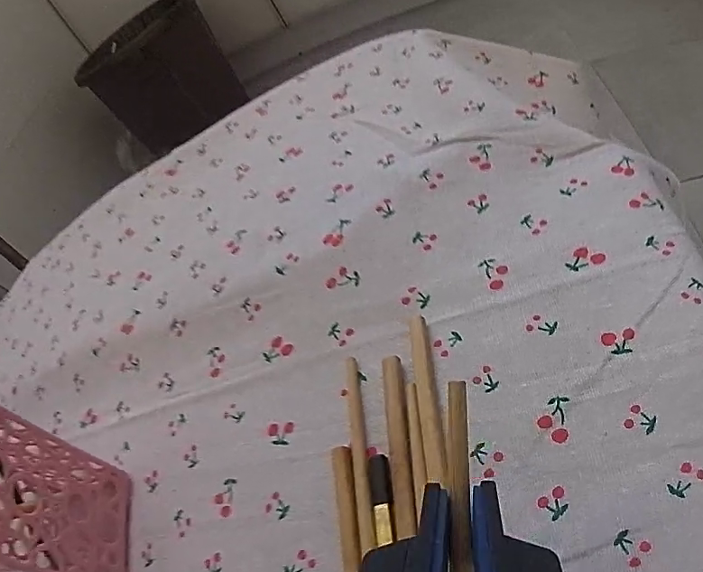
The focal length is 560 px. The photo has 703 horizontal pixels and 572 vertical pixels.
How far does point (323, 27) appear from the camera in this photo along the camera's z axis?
3.573 ft

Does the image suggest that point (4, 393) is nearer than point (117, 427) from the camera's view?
No

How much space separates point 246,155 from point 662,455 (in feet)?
1.12

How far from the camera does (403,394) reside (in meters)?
0.23

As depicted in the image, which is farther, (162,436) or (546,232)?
(162,436)

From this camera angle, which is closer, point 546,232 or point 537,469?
point 537,469

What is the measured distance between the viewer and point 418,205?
28.7 centimetres

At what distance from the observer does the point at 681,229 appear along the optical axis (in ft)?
0.74

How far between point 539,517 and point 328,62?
1.273ft

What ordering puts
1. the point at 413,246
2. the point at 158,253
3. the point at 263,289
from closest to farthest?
the point at 413,246, the point at 263,289, the point at 158,253

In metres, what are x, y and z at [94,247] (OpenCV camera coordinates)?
(-0.224, -0.039, 0.446)

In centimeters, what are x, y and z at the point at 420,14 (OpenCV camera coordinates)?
(11.6, -56.8, 105.5)

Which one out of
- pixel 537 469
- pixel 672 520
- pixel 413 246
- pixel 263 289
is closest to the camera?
pixel 672 520

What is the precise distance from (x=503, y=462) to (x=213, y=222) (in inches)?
9.98

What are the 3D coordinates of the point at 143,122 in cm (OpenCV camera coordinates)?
(-37.9, -29.6, 91.9)

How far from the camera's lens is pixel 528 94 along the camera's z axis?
368 millimetres

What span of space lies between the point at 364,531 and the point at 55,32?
3.896 feet

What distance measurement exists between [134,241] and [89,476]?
0.20m

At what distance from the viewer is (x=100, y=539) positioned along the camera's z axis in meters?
0.24

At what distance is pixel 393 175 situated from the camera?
0.30 meters

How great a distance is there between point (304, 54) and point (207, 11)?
23.6cm

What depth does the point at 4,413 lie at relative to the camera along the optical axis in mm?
215

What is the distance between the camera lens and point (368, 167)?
322mm
